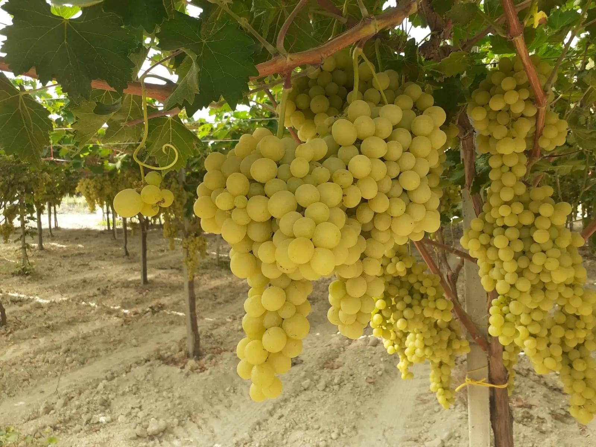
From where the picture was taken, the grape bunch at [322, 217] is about 54.8 centimetres away.
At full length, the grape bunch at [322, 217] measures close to 34.6 centimetres.
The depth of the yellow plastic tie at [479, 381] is 115.1 centimetres.
